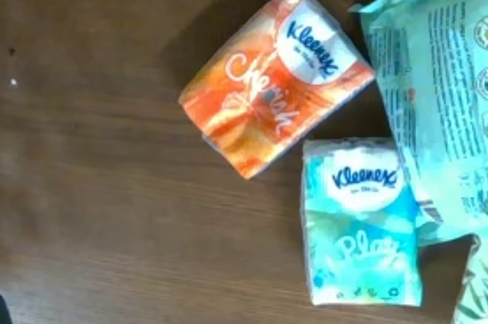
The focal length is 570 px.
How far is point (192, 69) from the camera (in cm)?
27.8
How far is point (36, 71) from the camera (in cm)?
28.5
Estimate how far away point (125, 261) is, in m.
0.301
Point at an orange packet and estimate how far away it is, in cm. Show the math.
Position in the image: (289, 69)
Opposite edges: (203, 136), (337, 27)
Size in pixels = √((337 - 203)² + (136 - 27)²) = 173 px
Physical size ≈ 7.7 cm
Depth = focal length × physical size / size in pixels = 570 × 7.7 / 173 = 25.4 cm
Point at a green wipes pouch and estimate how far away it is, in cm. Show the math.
Position in the image: (360, 206)
Opposite edges: (358, 139), (364, 303)
Size in pixels = √((364 - 358)² + (303 - 139)²) = 164 px
Physical size ≈ 7.6 cm
Depth = focal length × physical size / size in pixels = 570 × 7.6 / 164 = 26.4 cm
